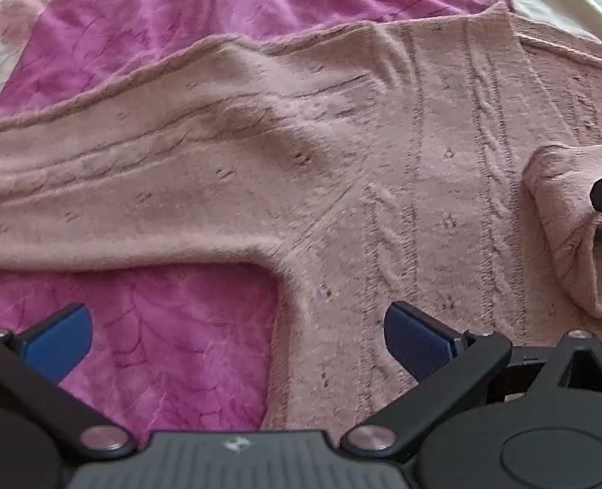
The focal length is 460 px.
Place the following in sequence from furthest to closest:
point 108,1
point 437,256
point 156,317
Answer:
point 108,1
point 437,256
point 156,317

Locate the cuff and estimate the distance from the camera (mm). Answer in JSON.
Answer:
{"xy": [582, 197], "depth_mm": 253}

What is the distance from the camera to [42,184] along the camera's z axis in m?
0.266

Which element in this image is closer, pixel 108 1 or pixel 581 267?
pixel 581 267

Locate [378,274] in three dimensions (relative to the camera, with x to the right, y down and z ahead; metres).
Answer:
(0.046, 0.018, 0.266)

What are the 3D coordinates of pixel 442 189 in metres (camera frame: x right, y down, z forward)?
(0.093, -0.034, 0.287)

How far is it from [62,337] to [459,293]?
22.4 cm

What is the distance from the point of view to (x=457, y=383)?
0.080m

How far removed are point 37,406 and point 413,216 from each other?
248 millimetres

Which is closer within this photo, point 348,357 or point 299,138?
point 348,357

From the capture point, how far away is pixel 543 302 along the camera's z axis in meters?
0.264

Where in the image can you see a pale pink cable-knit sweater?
[434, 160]

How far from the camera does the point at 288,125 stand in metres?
0.276

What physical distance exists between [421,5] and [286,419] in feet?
1.084

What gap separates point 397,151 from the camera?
0.294m

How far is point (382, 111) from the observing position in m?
0.301

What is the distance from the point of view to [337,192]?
0.276 meters

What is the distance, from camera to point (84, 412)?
0.065 metres

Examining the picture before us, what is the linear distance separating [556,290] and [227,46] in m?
0.274
